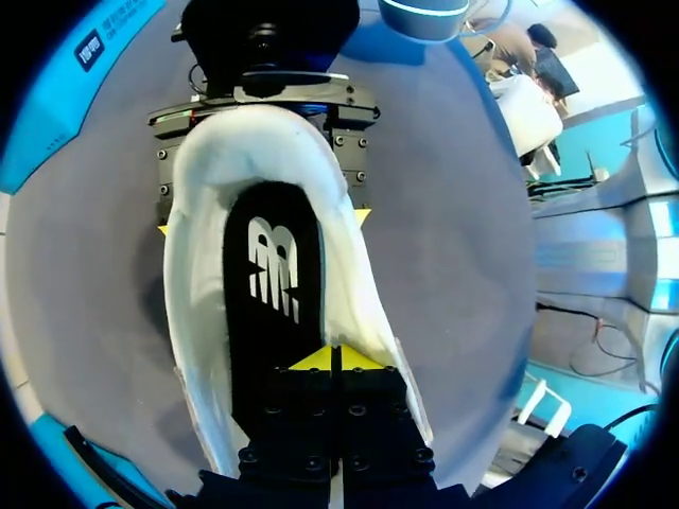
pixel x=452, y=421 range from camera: 21.0 cm
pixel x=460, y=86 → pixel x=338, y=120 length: 30.3 cm
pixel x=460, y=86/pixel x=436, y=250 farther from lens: pixel x=460, y=86
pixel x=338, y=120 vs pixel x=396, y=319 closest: pixel x=338, y=120
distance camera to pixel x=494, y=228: 22.7 cm
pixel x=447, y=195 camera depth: 20.4 cm
